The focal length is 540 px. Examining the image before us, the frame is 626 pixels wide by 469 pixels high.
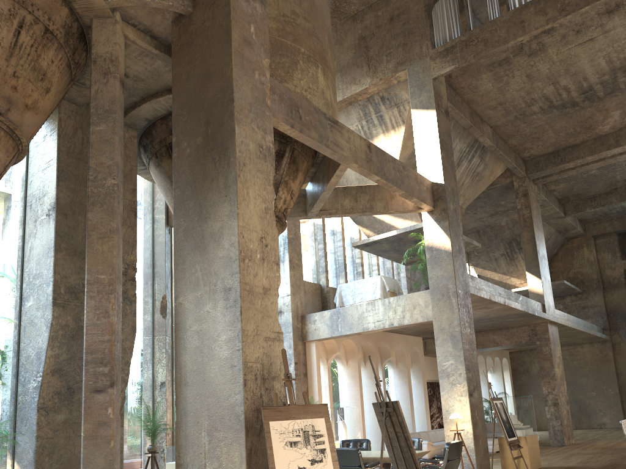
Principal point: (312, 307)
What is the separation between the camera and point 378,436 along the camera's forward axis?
16.0 metres

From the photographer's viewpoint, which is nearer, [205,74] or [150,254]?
[205,74]

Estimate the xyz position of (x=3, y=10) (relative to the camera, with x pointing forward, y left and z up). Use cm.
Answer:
(569, 328, 315)

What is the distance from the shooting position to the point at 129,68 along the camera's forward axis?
770 centimetres

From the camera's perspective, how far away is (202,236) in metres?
5.94

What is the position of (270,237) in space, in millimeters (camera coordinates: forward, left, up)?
(5952, 471, 768)

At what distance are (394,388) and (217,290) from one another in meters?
53.6

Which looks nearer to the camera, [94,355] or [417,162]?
[94,355]

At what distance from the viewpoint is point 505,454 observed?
36.7 feet

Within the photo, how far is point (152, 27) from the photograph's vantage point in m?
6.93

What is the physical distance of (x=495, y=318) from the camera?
15.7 metres

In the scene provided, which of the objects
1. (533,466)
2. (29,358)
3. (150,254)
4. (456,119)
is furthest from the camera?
(150,254)

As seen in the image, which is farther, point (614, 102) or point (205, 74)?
point (614, 102)

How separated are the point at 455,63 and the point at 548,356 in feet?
31.4

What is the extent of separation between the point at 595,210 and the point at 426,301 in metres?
13.6

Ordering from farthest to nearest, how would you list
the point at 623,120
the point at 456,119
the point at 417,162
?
the point at 623,120, the point at 456,119, the point at 417,162

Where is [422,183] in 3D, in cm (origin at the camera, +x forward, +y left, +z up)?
(1155, -236, 266)

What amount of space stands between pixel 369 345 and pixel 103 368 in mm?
11423

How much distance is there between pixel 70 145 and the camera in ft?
26.6

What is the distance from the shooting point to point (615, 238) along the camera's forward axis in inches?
971

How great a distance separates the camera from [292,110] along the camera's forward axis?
323 inches

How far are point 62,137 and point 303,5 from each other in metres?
4.56

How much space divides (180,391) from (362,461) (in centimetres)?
352
